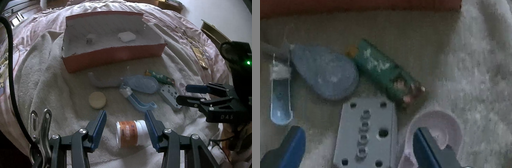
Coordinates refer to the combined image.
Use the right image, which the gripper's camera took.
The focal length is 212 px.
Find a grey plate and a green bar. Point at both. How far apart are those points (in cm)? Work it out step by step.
Grey plate: pixel (366, 142), depth ~ 14.2 cm
Green bar: pixel (389, 78), depth ~ 16.3 cm
Offset across the image ~ 4.8 cm
Depth offset = 16.3 - 14.2 = 2.1 cm
Total distance = sqrt(offset across the image**2 + depth offset**2) = sqrt(4.8**2 + 2.1**2) = 5.2 cm
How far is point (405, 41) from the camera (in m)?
0.189
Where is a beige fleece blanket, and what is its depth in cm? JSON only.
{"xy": [505, 81], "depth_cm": 13.5}
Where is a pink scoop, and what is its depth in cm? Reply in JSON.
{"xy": [451, 128], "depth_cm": 13.7}
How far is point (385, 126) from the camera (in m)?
0.147
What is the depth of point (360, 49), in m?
0.185
